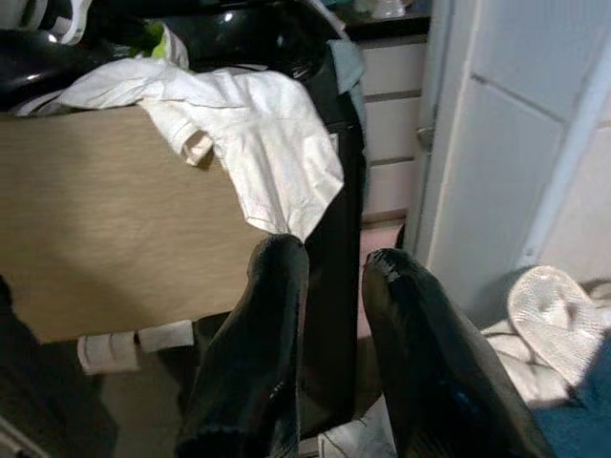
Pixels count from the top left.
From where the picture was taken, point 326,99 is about 40.3 centimeters away.
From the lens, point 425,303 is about 7.1 centimeters away.
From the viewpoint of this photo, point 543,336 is 24.0 centimeters away.
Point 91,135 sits 37.9 centimeters from the camera.
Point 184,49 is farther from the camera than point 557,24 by 25.2 centimeters.
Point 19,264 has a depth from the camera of 44.0 centimeters.
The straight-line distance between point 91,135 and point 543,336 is 41.6 centimeters.
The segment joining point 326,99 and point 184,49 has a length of 20.6 centimeters.
